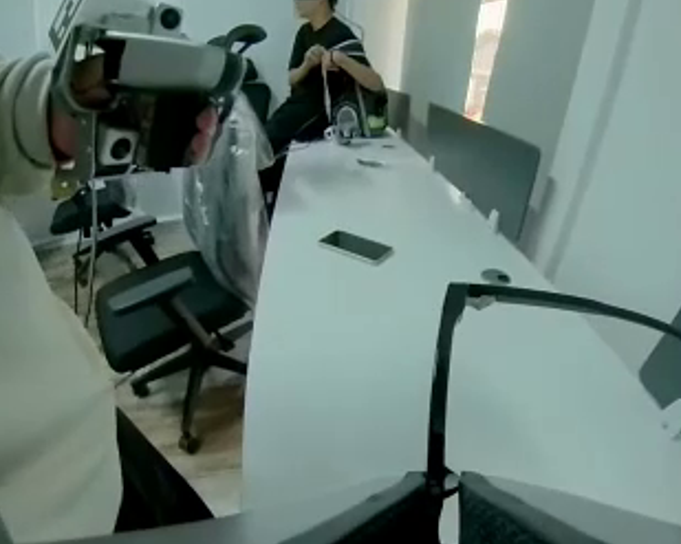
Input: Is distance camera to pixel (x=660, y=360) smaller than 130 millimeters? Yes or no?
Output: no
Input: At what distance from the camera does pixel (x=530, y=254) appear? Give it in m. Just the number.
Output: 0.762
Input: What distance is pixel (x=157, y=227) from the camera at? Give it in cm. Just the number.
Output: 274.1
